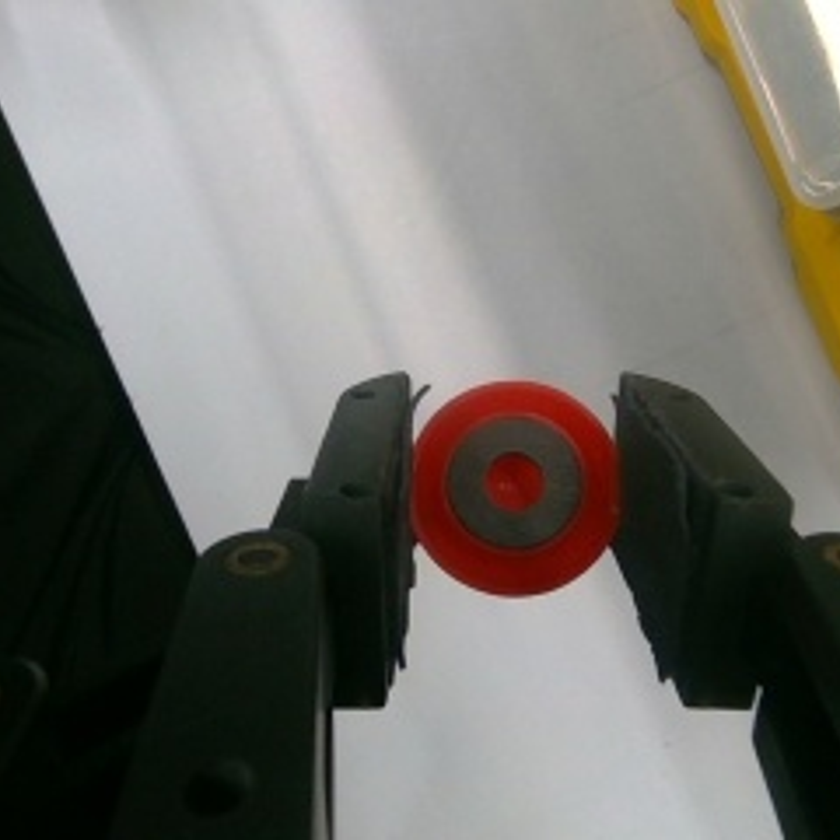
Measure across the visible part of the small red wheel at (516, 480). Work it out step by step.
Physical span ~ 2.7 cm
Endpoints: (516, 383), (516, 593)
Span in the image = 593 - 383 = 210 px
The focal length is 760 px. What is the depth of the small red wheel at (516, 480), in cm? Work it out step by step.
Distance = focal length * physical span / span in the image = 760 * 2.7 / 210 = 9.8 cm
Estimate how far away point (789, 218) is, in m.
0.345
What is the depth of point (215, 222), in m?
0.366
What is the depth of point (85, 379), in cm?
44.2
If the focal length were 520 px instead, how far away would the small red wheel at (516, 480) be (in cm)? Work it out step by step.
Distance = focal length * physical span / span in the image = 520 * 2.7 / 210 = 6.7 cm
